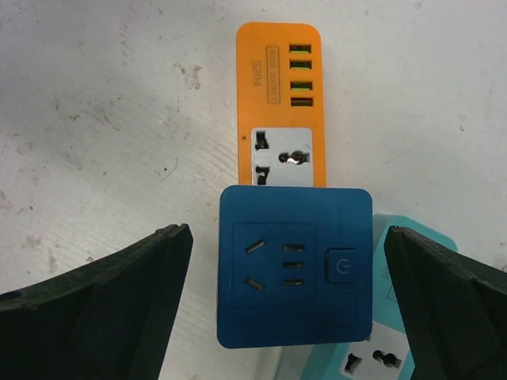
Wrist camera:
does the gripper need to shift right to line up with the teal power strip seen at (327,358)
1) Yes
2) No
1
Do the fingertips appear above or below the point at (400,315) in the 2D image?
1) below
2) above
2
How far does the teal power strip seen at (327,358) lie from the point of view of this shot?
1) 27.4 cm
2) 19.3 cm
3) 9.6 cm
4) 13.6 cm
2
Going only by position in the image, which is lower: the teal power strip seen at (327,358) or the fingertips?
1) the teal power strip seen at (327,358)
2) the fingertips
1
